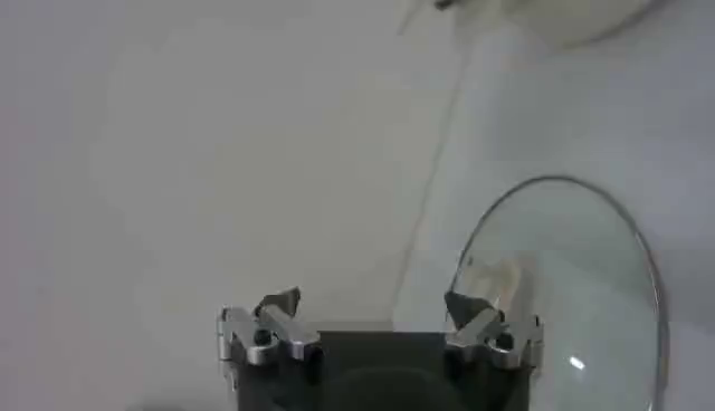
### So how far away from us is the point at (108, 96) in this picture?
59.0 centimeters

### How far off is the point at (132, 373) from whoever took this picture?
67.6 centimeters

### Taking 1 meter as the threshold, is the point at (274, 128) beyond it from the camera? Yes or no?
No

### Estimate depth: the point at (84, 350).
65.6 centimeters

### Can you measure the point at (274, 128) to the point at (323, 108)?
9.2 centimeters

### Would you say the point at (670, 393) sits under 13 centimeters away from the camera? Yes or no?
No

